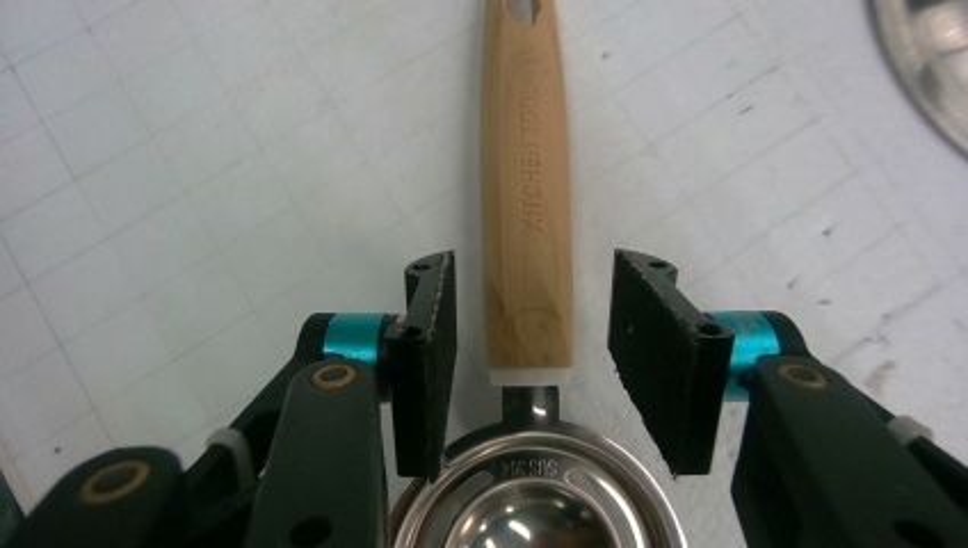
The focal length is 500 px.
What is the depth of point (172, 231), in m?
0.135
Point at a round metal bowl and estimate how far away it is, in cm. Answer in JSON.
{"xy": [923, 26], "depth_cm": 14.9}
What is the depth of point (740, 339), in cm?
6.8
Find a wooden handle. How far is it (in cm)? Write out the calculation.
Position in the image: (526, 192)
Opposite edges: (481, 193), (568, 191)
Apparent size = sqrt((568 - 481)^2 + (193 - 191)^2) = 87 px
True size: about 2.2 cm
Distance from the camera = focal length * true size / apparent size = 500 * 2.2 / 87 = 12.6 cm
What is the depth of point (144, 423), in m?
0.128
